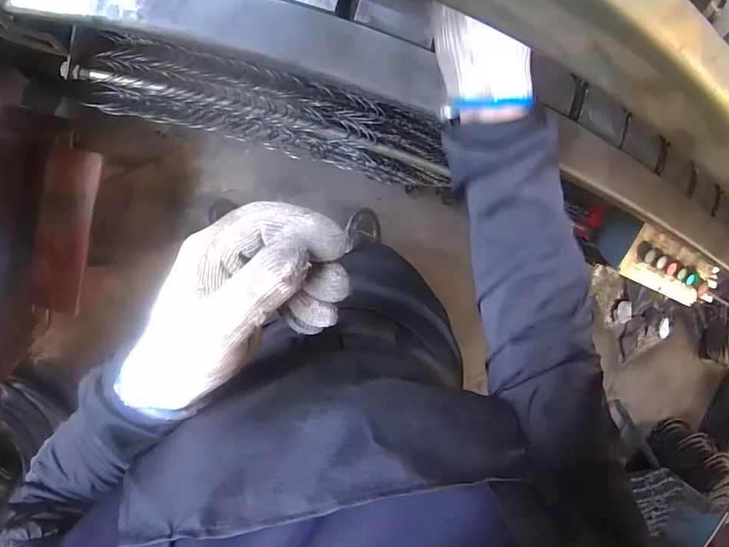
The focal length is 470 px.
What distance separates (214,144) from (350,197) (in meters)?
0.43

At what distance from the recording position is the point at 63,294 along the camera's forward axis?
0.84 m

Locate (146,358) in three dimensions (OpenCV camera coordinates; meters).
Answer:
(-0.128, 0.053, 0.256)

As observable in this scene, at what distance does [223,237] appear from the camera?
23.9 cm

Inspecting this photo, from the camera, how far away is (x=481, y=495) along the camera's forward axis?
8.98 inches

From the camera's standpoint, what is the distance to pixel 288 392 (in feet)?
1.01

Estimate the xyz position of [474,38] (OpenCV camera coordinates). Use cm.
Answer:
(7.2, -13.0, 24.4)

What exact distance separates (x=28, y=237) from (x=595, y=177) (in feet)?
3.56

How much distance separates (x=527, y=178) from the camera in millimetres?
282

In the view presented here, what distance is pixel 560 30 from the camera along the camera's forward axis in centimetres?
16.0

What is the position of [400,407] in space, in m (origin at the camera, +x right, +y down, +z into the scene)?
(0.025, 0.082, 0.285)

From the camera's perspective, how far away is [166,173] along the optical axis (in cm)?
121.9

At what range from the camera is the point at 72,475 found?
28.1 centimetres

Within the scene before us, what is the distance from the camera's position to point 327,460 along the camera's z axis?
0.815ft
